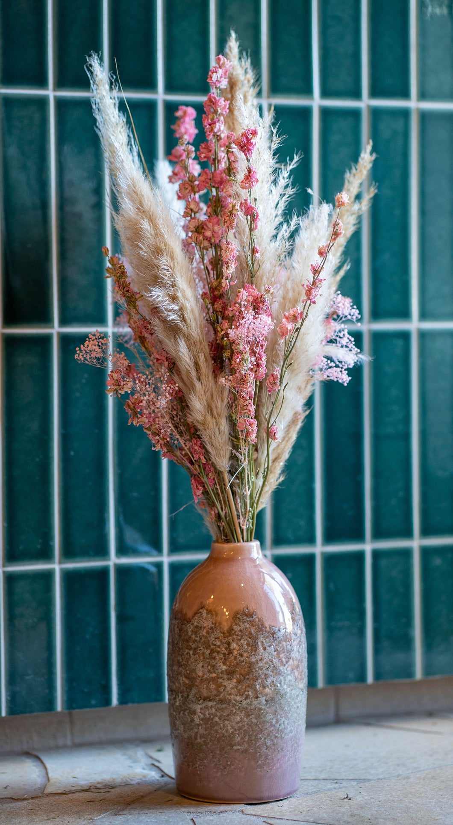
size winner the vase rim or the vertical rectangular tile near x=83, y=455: vertical rectangular tile
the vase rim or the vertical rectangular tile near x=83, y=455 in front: vase rim
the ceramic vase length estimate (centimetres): 24
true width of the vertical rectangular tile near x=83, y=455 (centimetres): 5
